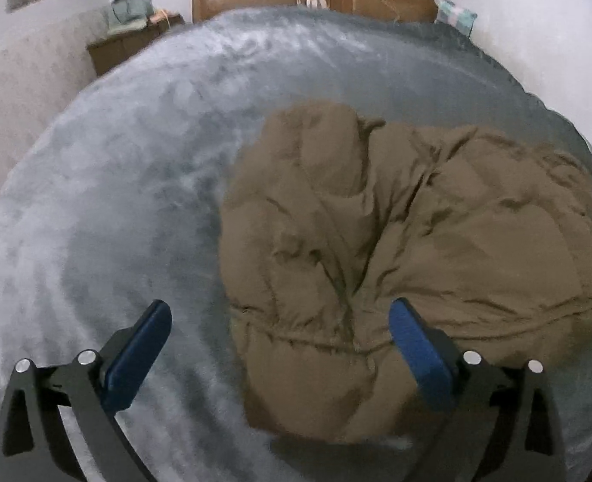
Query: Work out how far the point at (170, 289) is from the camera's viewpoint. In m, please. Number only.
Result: 0.197
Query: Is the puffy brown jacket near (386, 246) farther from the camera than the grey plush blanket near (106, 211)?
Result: Nope
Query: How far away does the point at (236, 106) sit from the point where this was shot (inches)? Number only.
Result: 15.9
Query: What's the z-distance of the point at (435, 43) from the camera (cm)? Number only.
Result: 102.7
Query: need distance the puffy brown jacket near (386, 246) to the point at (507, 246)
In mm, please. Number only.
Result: 79
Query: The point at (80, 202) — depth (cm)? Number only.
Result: 25.0
